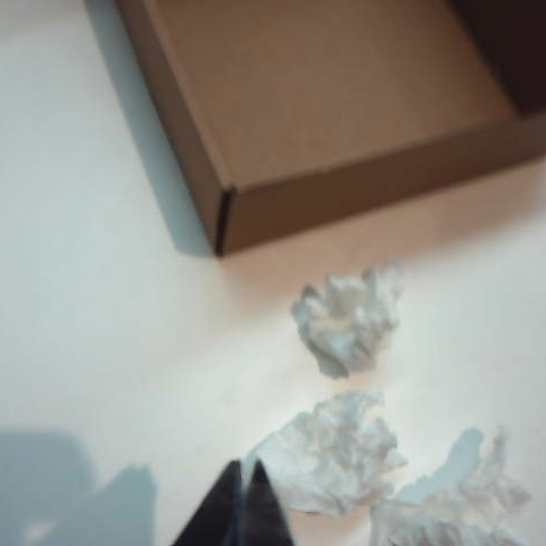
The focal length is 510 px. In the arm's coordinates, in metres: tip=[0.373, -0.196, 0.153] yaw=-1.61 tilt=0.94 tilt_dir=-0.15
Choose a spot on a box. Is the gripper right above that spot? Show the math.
Box: pixel (311, 113)
Going straight down, the gripper lands at: (223, 496)
Error right in the image ≈ 0.031 m
Error up in the image ≈ 0.184 m
Image right, in the arm's axes = (cos(yaw), sin(yaw)) = (cos(-1.61), sin(-1.61)) = (-0.039, -0.999)
Image up, in the arm's axes = (-sin(yaw), cos(yaw)) = (0.999, -0.039)
Move = error right × image right + error up × image up = 0.031 × (-0.039, -0.999) + 0.184 × (0.999, -0.039) = (0.183, -0.038) m
Target = tip + move = (0.373, -0.196) + (0.183, -0.038) = (0.556, -0.234) m
Distance to move = √(0.183² + (-0.038)²) = 0.187 m
Lined up (within 0.02 m)? 0.187 ≥ 0.02, so no
